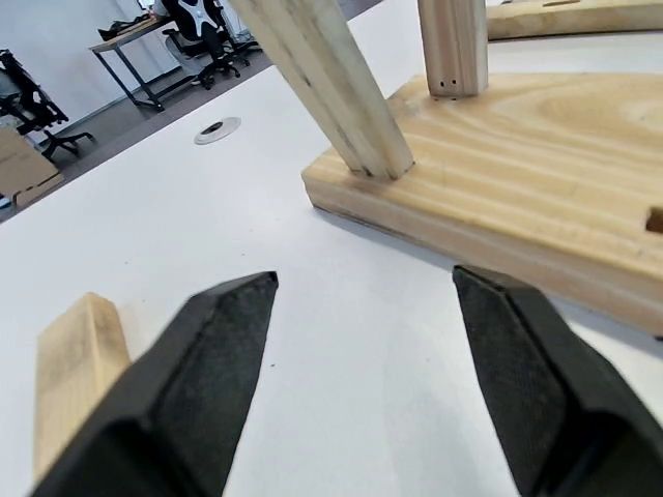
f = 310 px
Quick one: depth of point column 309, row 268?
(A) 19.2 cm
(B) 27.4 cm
(A)
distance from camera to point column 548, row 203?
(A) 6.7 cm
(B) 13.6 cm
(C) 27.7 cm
(B)
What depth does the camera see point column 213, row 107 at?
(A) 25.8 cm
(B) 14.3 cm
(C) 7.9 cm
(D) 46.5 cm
(D)
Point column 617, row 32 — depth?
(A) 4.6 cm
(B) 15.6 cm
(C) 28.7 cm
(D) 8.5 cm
(C)
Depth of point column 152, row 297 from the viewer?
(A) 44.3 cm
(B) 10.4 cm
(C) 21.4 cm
(C)
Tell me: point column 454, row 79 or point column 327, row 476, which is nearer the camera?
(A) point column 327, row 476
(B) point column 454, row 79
(A)
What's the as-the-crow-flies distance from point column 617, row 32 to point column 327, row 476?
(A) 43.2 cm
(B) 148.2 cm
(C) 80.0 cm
(A)
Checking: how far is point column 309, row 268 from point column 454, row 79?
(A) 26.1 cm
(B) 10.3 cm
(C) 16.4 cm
(C)
